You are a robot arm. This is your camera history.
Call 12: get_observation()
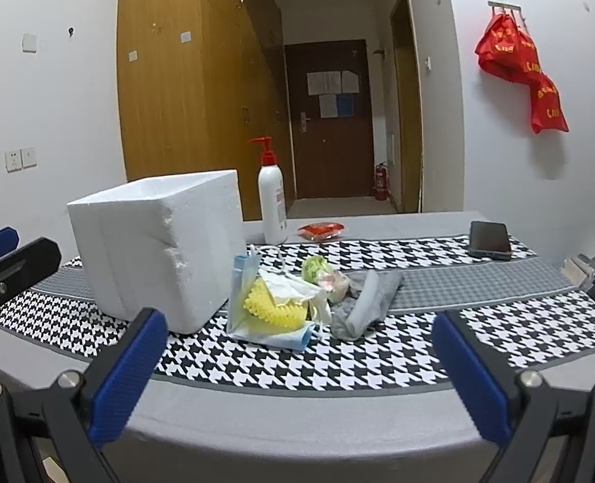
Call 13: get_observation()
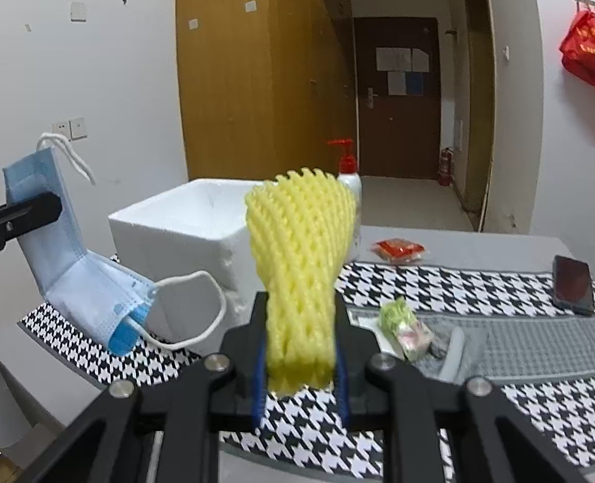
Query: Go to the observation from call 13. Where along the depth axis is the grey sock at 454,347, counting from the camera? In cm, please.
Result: Roughly 29.4 cm.
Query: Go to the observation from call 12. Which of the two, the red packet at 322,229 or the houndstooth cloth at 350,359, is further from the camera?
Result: The red packet sits farther back.
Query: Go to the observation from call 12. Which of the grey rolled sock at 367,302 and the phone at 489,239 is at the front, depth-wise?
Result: That's the grey rolled sock.
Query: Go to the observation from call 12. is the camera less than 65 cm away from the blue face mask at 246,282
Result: Yes.
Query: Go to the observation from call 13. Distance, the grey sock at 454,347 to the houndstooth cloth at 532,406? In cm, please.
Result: Around 11.6 cm, point to point.
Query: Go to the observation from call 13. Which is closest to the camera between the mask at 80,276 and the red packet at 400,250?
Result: The mask is nearer.
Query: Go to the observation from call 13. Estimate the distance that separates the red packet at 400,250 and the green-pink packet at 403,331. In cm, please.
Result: Straight line: 21.1 cm.
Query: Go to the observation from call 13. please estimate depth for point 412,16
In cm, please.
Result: It's 293.0 cm away.
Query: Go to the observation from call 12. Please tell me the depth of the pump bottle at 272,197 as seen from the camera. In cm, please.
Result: That's 56.9 cm.
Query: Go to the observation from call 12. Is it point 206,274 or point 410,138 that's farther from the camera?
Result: Point 410,138, by depth.
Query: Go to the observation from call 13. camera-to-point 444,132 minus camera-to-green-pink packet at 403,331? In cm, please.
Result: It's 311.0 cm farther away.
